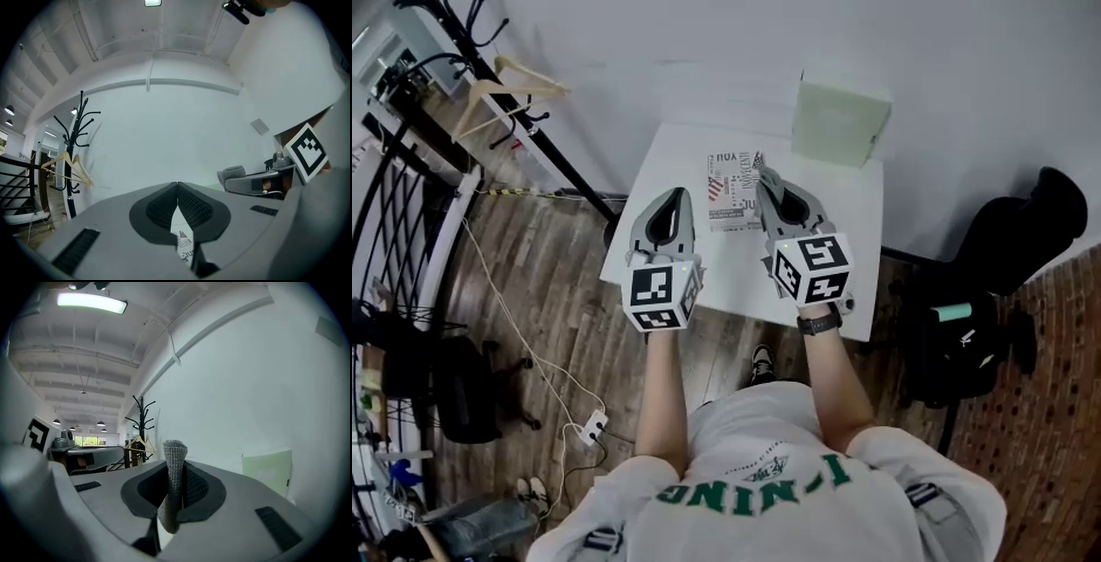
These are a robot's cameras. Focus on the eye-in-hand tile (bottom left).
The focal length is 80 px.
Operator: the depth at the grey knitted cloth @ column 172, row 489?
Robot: It's 8.1 cm away.
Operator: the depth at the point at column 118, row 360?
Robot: It's 169.8 cm away.
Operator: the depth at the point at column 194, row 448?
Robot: It's 63.9 cm away.
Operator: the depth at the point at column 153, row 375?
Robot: It's 116.9 cm away.
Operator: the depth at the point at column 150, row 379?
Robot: It's 124.8 cm away.
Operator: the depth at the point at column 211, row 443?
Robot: It's 53.8 cm away.
